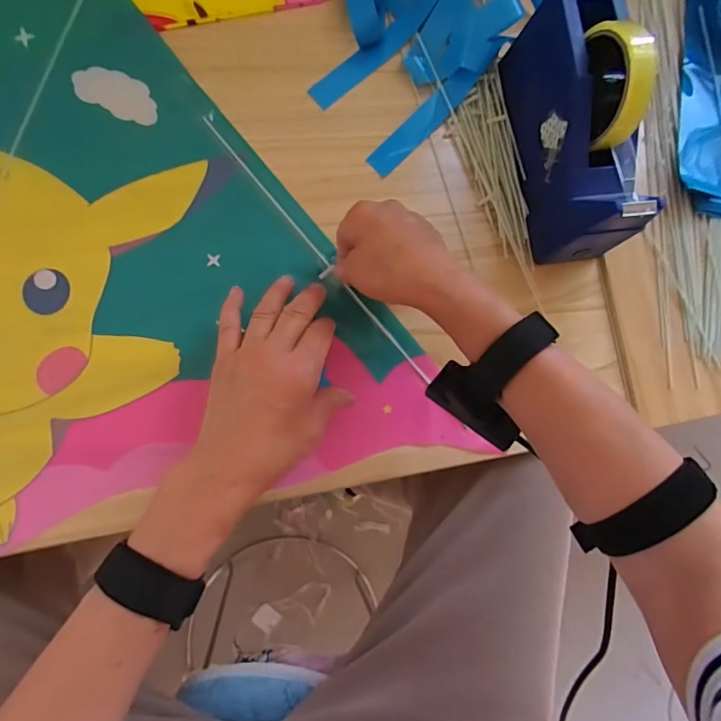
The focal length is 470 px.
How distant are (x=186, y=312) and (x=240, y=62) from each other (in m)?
0.235

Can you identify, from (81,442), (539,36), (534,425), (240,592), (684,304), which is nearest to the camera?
(534,425)

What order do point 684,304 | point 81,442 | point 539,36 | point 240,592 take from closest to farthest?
1. point 81,442
2. point 539,36
3. point 684,304
4. point 240,592

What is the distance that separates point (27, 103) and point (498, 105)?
0.411m

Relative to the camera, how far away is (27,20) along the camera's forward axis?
0.383 meters

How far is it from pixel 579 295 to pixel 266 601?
0.742 meters

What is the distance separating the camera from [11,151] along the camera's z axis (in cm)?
37.4

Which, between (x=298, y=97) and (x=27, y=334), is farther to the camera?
(x=298, y=97)

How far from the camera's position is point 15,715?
22.7 cm

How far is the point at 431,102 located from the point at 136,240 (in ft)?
0.981

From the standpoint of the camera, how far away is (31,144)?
37.8 cm

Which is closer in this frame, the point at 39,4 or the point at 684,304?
the point at 39,4

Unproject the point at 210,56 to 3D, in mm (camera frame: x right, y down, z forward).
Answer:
(-134, -271, 417)

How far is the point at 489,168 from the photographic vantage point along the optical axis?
1.471 ft

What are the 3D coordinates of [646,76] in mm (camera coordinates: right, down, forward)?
(207, -207, 351)

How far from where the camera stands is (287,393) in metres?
0.305

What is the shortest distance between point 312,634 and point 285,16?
917mm

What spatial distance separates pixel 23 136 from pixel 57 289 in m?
0.130

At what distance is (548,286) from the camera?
446mm

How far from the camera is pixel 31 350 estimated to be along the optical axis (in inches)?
14.29

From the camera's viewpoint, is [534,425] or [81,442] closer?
[534,425]

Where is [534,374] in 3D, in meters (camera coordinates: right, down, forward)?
(0.099, 0.008, 0.270)

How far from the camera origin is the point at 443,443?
16.47 inches
